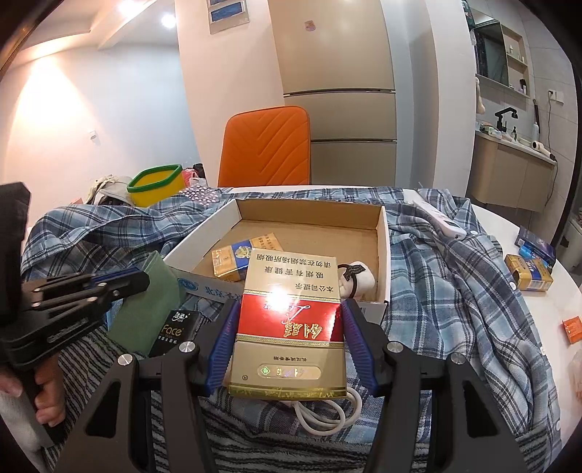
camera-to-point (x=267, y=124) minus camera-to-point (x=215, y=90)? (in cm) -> My estimate is -70.4 cm.
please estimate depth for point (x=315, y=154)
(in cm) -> The camera is 102.0 cm from point (x=315, y=154).
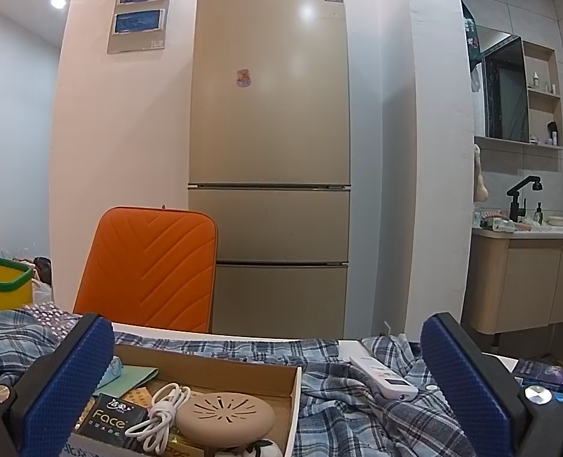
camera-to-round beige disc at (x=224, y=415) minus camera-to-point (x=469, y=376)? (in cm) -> My estimate is 19.5 cm.
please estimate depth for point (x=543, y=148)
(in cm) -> The camera is 159.8 cm from point (x=543, y=148).
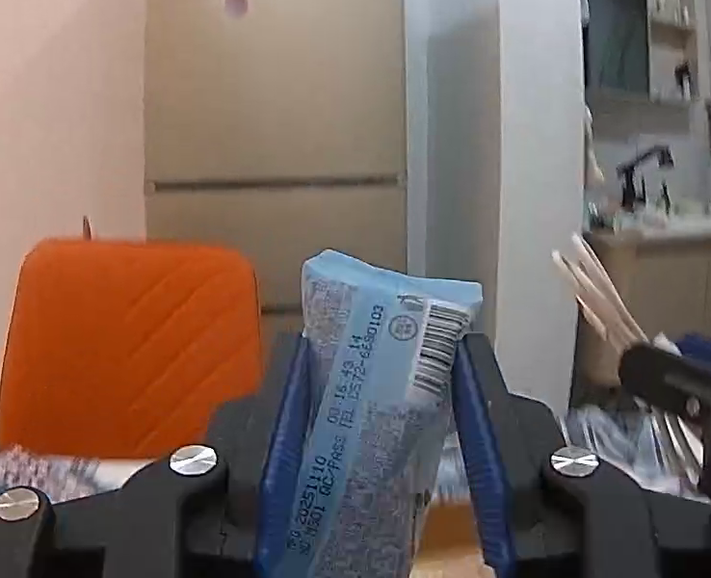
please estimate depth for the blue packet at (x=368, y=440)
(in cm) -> The camera is 11.5 cm from the blue packet at (x=368, y=440).
